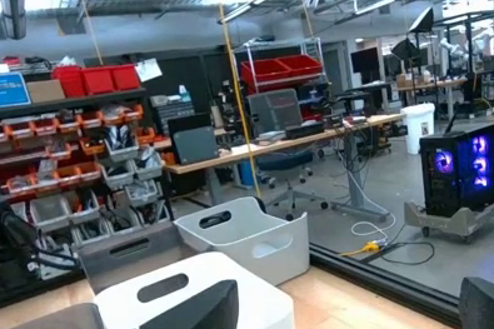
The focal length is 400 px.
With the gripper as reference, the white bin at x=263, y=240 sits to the left.
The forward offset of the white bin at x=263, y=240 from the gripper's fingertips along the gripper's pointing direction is 38.0 cm.
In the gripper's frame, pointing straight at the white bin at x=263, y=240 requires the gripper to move down.
